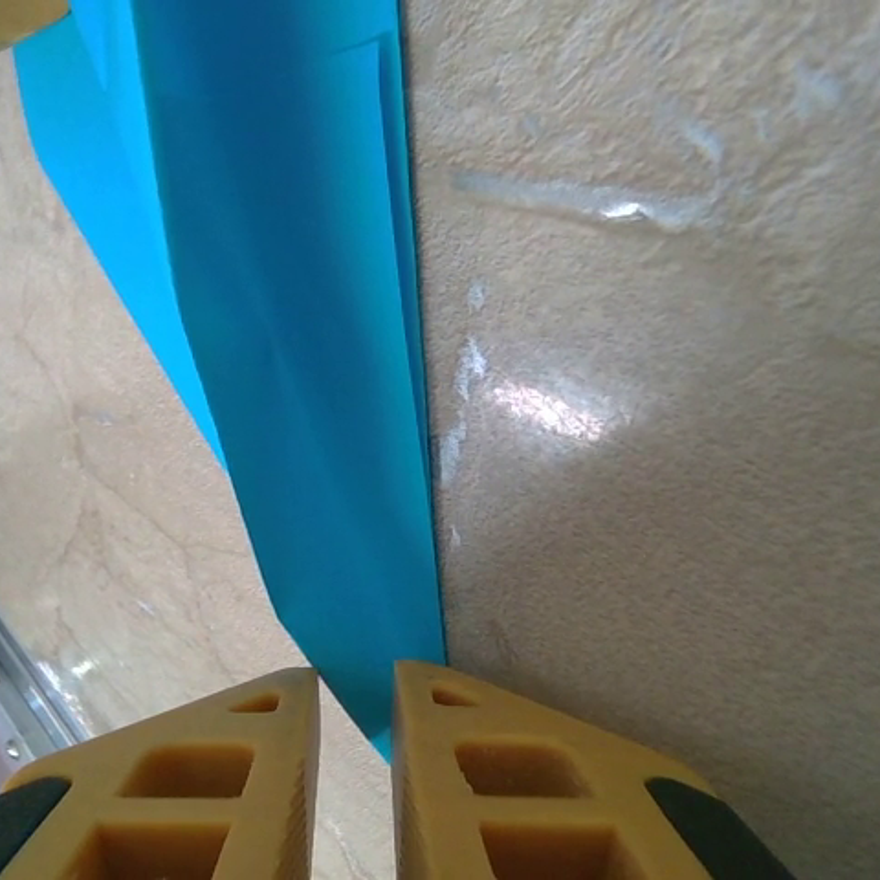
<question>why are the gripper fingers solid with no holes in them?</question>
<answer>They aren't solid, they have cutouts.</answer>
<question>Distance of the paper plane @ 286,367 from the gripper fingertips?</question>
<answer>0.043 meters</answer>
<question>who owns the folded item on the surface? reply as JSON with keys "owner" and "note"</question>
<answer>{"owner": null, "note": "can't tell ownership from the photo"}</answer>
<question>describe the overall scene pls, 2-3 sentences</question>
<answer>A folded blue paper-like item lies on a glossy beige, stone-look surface with some whitish scuffs and light reflections. Two yellow-orange gripper fingers with cutouts come in from the bottom, near the pointed end of the blue item. A bit of something metallic shows at the lower left edge.</answer>
